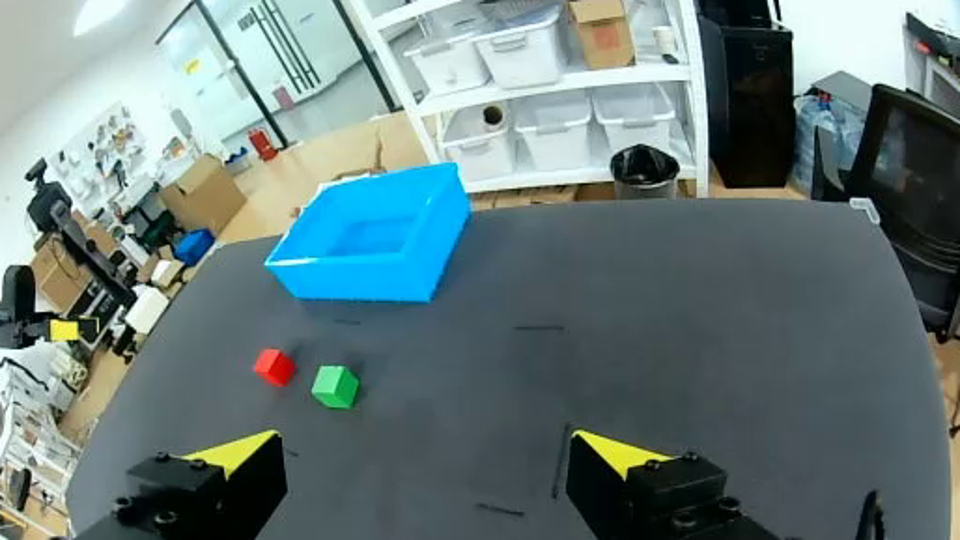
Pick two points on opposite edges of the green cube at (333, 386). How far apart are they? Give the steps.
Physical span: about 4.5 cm
Edges: (312, 386), (359, 386)
Span in pixels = 359 - 312 = 47 px
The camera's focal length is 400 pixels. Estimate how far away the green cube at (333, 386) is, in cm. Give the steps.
Distance from the camera = focal length * physical span / span in pixels = 400 * 4.5 / 47 = 38.3 cm
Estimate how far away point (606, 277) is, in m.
0.35
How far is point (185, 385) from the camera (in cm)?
48.8
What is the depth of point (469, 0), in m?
1.38
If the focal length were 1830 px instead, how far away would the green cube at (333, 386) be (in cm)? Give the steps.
Distance from the camera = focal length * physical span / span in pixels = 1830 * 4.5 / 47 = 175.2 cm
